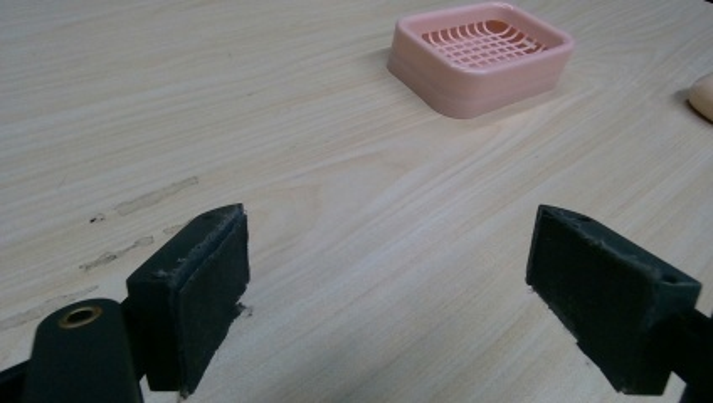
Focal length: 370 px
**Question:** Next: the pink soap dish located at (x=483, y=56) or point (x=24, y=299), which is closer to the camera? Tell me briefly.
**Answer:** point (x=24, y=299)

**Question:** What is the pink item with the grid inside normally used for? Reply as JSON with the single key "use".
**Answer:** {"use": "holding a bar of soap and letting water drain off it"}

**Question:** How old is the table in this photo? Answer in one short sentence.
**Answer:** I can't tell the table's age from the photo.

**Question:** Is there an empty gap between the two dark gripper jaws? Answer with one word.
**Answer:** Yes

**Question:** How far does point (x=471, y=41) sit from the pink soap dish located at (x=483, y=56) in centimetres? Tell me briefly.
**Answer:** Estimated: 2.4 cm.

